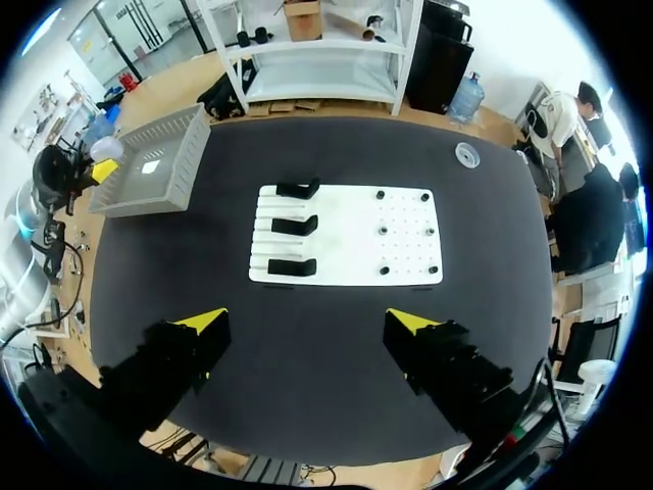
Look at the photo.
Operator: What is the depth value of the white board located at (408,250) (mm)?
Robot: about 306 mm
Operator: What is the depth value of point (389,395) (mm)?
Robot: about 250 mm
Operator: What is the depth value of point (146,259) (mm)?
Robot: about 339 mm
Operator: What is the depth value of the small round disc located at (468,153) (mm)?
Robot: about 358 mm
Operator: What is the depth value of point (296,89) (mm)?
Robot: about 1282 mm
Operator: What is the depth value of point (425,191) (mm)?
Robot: about 333 mm
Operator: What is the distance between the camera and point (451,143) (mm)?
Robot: about 370 mm
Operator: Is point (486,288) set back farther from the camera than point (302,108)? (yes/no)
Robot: no
